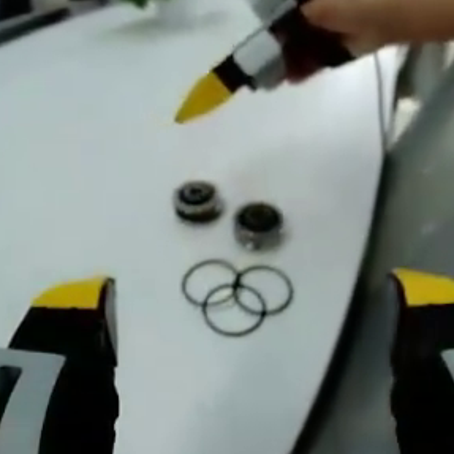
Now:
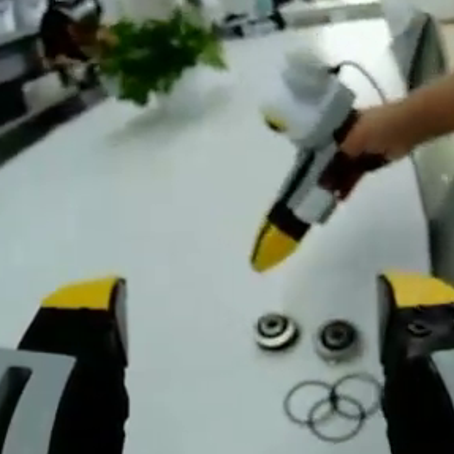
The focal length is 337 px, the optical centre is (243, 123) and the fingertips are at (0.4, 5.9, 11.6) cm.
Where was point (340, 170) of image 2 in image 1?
[296, 33]
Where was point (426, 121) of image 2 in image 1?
[396, 21]
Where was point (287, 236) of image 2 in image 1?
[222, 85]
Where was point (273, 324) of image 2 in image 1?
[196, 192]
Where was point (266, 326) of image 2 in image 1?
[189, 192]
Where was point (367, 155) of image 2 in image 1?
[328, 32]
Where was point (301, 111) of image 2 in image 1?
out of view
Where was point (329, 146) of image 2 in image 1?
[288, 1]
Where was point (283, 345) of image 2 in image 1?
[202, 217]
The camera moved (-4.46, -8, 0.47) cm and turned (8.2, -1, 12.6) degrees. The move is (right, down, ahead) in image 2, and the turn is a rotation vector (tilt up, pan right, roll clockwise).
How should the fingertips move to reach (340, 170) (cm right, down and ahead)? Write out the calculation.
Same point in image 1: (296, 33)
Lens distortion: small
Without the rotation = (296, 33) rotated by (-8.2, 1, -12.6) degrees = (285, 73)
Shift in y = 73 - 170 = -97 px
Pixels from centre = 73 - 123 = -50 px
Depth = (focal length × move down - pixels from centre × move ahead) / shift = (337 × (-8) - (-50) × 0.47) / (-97) = (-2696 - (-23.5)) / (-97) = -2672.5 / (-97) = 27.6 cm
Right of the camera ≈ 8.2 cm
Down from the camera ≈ 3.9 cm
From the fingertips = (right, down, depth) - fingertips = (8.2, 3.9, 27.6) - (0.4, 5.9, 11.6) = (7.8, -2.0, 16.0) cm
Between the fingers? no
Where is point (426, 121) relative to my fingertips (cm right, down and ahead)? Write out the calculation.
Same point in image 1: (396, 21)
Lens distortion: too large to triangulate
Depth by eye ≈ 28.3 cm
Right of the camera ≈ 17.1 cm
Down from the camera ≈ -0.2 cm
From the fingertips = (right, down, depth) - fingertips = (17.1, -0.2, 28.3) - (0.4, 5.9, 11.6) = (16.7, -6.1, 16.7) cm
Between the fingers? no
